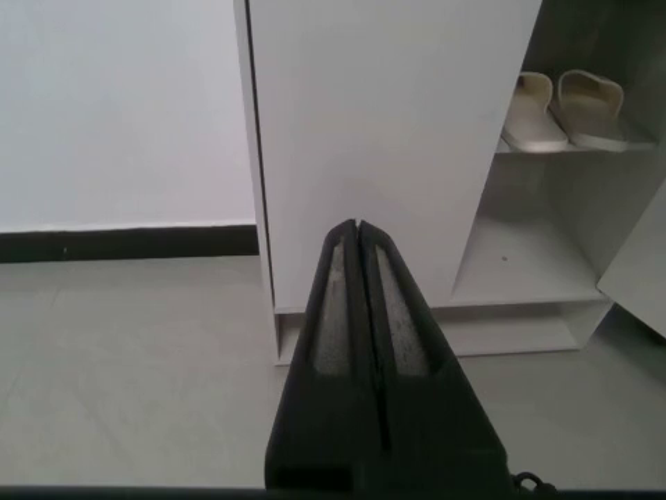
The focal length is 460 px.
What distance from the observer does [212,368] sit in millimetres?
731

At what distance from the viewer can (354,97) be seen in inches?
16.63

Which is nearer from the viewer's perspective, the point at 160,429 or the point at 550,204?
the point at 160,429

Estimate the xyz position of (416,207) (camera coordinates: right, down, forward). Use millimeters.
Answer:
(95, -48, 525)

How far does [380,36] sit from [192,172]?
49.4 cm

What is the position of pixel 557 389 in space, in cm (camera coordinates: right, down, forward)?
(35.8, 22.3, 73.4)

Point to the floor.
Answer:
(85,375)

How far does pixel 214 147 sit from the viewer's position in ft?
2.492

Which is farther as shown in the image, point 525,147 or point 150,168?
point 150,168

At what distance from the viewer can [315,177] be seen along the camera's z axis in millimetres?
476

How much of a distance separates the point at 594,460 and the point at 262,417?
1.575 feet

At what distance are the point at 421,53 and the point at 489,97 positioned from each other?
0.280ft

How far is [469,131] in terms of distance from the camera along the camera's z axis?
0.465 m

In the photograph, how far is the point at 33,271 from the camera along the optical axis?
864 millimetres

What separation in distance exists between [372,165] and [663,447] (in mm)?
611

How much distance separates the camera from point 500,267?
0.718 meters

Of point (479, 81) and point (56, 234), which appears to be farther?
point (56, 234)

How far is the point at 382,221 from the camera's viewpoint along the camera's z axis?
0.532 m
